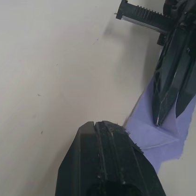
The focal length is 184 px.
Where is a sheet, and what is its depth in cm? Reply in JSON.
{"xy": [154, 135], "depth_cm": 12.5}
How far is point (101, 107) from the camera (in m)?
0.134
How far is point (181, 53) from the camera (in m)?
0.124
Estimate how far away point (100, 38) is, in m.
0.171
